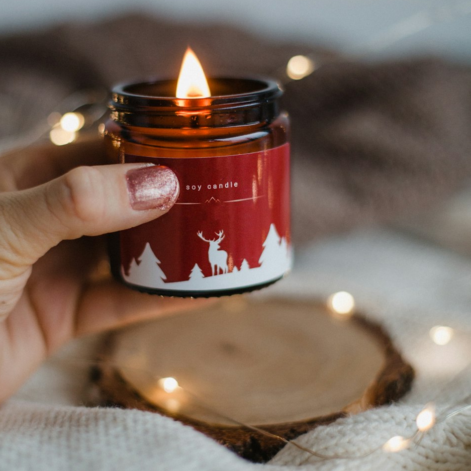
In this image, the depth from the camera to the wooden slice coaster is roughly 383 mm.
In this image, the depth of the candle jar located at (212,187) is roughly 312 mm.
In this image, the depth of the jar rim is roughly 306 mm.
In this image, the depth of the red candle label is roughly 317 mm.
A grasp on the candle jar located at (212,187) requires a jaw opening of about 66 mm.
